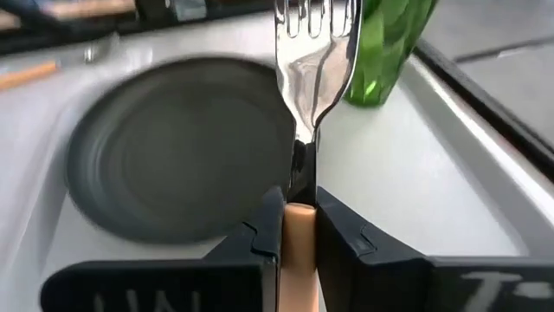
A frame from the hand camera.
| camera depth of the point at [52, 207] | 26.7 centimetres |
| distance from camera to the point at [22, 98] | 37.7 centimetres |
| the point at [314, 247] vs the point at [539, 80] farther | the point at [539, 80] |
| spatial distance the point at [539, 80] to the point at [309, 292] | 228.5 centimetres |
